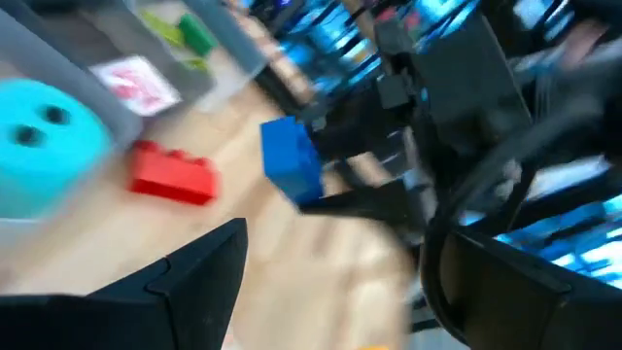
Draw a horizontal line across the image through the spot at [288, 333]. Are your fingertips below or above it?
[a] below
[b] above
[b] above
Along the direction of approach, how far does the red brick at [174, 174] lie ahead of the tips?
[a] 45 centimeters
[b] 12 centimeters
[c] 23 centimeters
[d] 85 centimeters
[c] 23 centimeters
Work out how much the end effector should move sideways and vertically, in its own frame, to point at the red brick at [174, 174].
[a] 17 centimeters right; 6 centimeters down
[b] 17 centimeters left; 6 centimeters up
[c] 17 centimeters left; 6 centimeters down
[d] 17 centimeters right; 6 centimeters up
[c] 17 centimeters left; 6 centimeters down
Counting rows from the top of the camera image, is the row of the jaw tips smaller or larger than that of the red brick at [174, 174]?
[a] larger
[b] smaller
[a] larger
